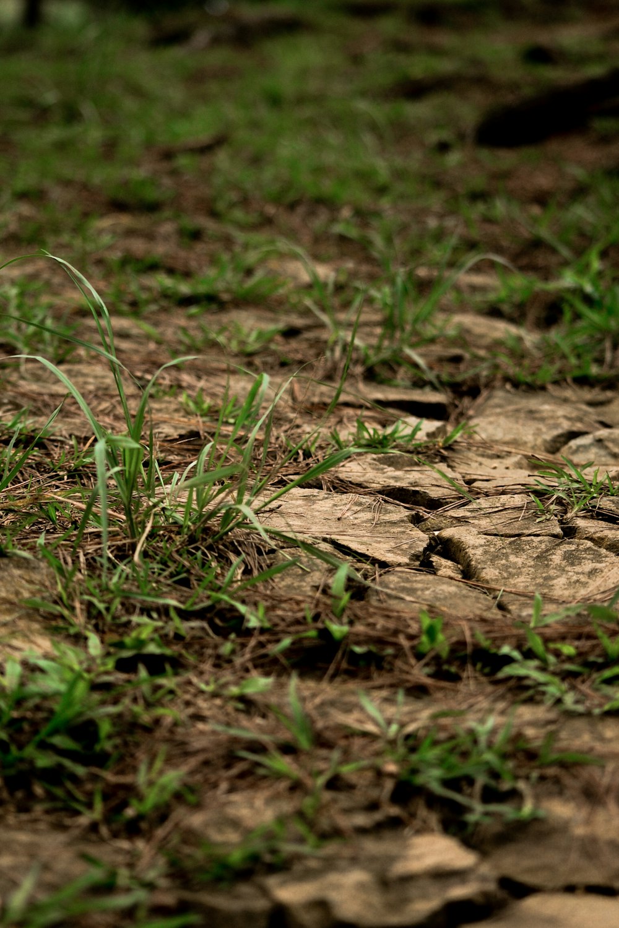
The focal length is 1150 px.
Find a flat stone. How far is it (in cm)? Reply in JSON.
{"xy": [349, 525], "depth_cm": 147.9}
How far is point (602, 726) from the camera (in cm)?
120.3
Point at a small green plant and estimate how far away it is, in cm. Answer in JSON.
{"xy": [380, 436], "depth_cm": 166.3}
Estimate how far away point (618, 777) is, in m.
1.16
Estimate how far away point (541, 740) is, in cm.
118.9
